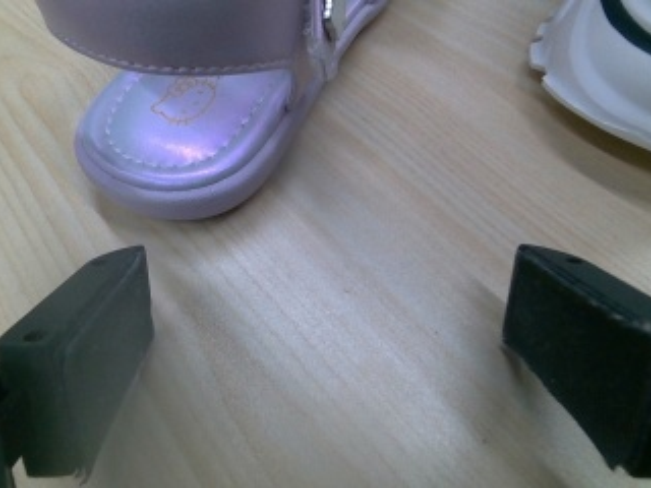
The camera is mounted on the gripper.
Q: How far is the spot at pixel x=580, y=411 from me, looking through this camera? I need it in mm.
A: 74 millimeters from the camera.
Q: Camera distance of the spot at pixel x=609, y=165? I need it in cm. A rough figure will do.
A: Close to 13 centimeters.
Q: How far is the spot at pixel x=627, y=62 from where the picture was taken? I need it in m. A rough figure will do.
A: 0.11 meters from the camera.
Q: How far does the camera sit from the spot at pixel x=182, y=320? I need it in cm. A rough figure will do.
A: It's about 10 centimeters away.
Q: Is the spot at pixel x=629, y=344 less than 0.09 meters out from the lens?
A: Yes
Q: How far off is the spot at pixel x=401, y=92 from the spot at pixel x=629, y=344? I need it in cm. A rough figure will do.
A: approx 10 centimeters
